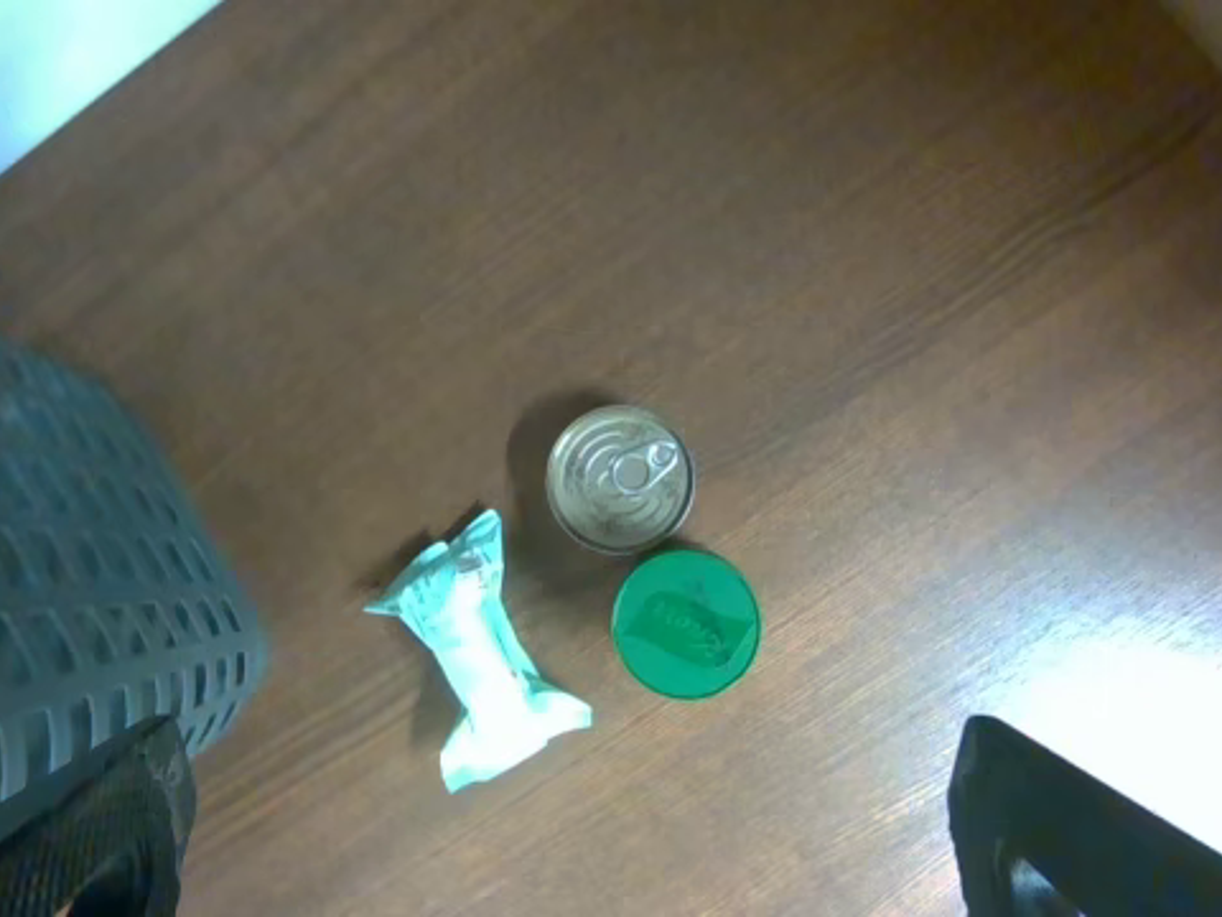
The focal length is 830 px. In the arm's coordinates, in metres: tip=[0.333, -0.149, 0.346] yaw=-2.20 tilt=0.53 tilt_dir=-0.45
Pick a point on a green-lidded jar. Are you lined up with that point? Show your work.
Green-lidded jar: at (688, 622)
Where the gripper would land: (641, 594)
Offset right in the picture ≈ 0.020 m
Offset up in the picture ≈ -0.012 m
Picture right, in the arm's axes = (cos(yaw), sin(yaw)) = (cos(-2.20), sin(-2.20)) = (-0.589, -0.808)
Picture up, in the arm's axes = (-sin(yaw), cos(yaw)) = (0.808, -0.589)
Move = offset right · picture right + offset up · picture up = 0.020 · (-0.589, -0.808) + (-0.012) · (0.808, -0.589) = (-0.021, -0.009) m
New position = tip + move = (0.333, -0.149) + (-0.021, -0.009) = (0.312, -0.158) m
Distance to move = √((-0.021)² + (-0.009)²) = 0.023 m
Lined up (within 0.02 m)? 0.023 ≥ 0.02, so no
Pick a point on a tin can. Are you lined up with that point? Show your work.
Tin can: at (619, 459)
Where the gripper would land: (641, 594)
Offset right in the picture ≈ -0.013 m
Offset up in the picture ≈ 0.065 m
Picture right, in the arm's axes = (cos(yaw), sin(yaw)) = (cos(-2.20), sin(-2.20)) = (-0.589, -0.808)
Picture up, in the arm's axes = (-sin(yaw), cos(yaw)) = (0.808, -0.589)
Move = offset right · picture right + offset up · picture up = -0.013 · (-0.589, -0.808) + 0.065 · (0.808, -0.589) = (0.060, -0.028) m
New position = tip + move = (0.333, -0.149) + (0.060, -0.028) = (0.393, -0.177) m
Distance to move = √(0.060² + (-0.028)²) = 0.066 m
Lined up (within 0.02 m)? 0.066 ≥ 0.02, so no
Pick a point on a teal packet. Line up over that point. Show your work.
Teal packet: at (444, 599)
Where the gripper would land: (641, 594)
Offset right in the picture ≈ -0.102 m
Offset up in the picture ≈ -0.008 m
Picture right, in the arm's axes = (cos(yaw), sin(yaw)) = (cos(-2.20), sin(-2.20)) = (-0.589, -0.808)
Picture up, in the arm's axes = (-sin(yaw), cos(yaw)) = (0.808, -0.589)
Move = offset right · picture right + offset up · picture up = -0.102 · (-0.589, -0.808) + (-0.008) · (0.808, -0.589) = (0.054, 0.087) m
New position = tip + move = (0.333, -0.149) + (0.054, 0.087) = (0.387, -0.062) m
Distance to move = √(0.054² + 0.087²) = 0.102 m
Lined up to begin with (within 0.02 m)? 0.102 ≥ 0.02, so no
